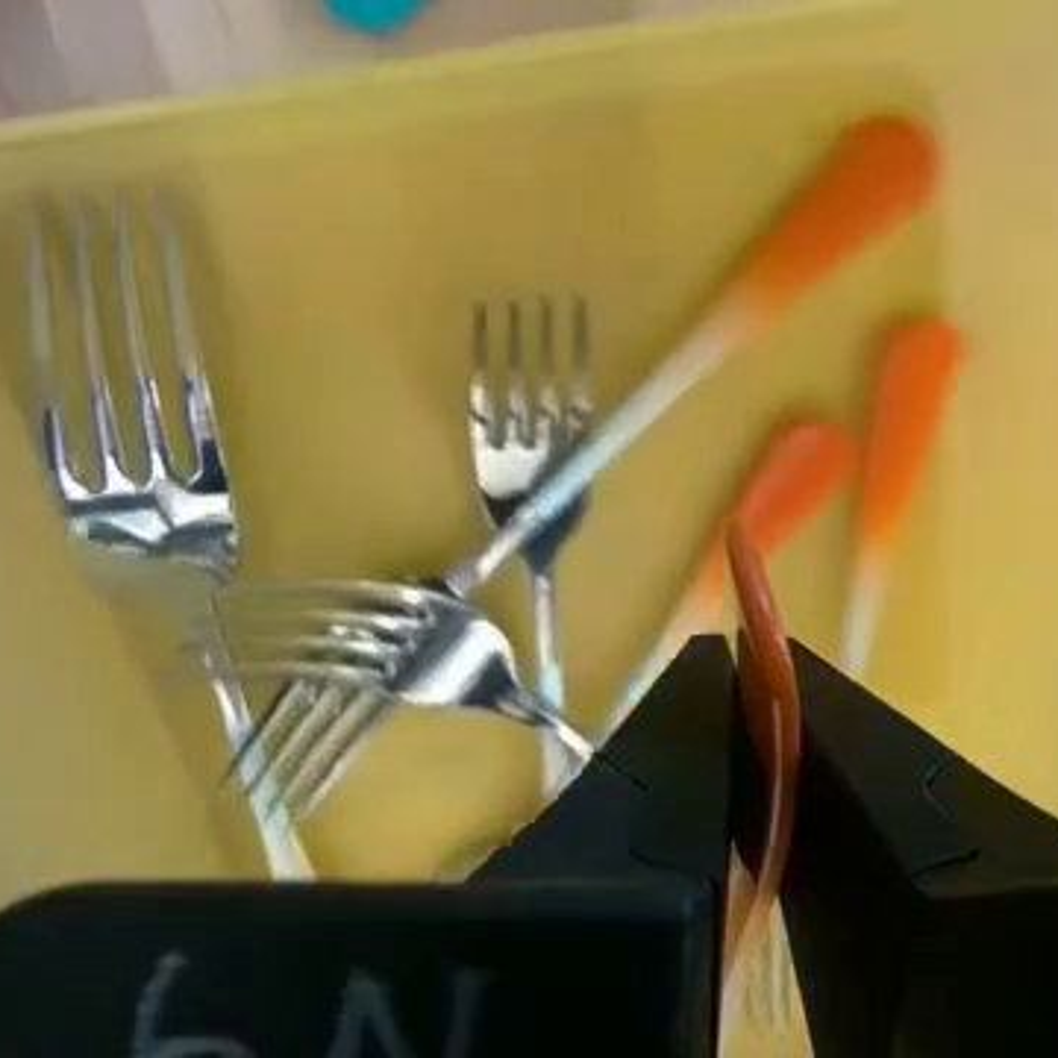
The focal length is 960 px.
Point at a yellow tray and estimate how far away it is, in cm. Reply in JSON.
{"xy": [562, 163], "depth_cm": 16.5}
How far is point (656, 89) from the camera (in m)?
0.16
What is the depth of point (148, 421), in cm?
15.5
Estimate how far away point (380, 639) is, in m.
0.19
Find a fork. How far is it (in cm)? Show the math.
Position in the image: (151, 509)
Endpoints: (82, 202), (160, 585)
Apparent size = √((160 − 82)² + (585 − 202)²) = 391 px
Actual size ≈ 6.3 cm
Distance = focal length × actual size / apparent size = 960 × 6.3 / 391 = 15.5 cm
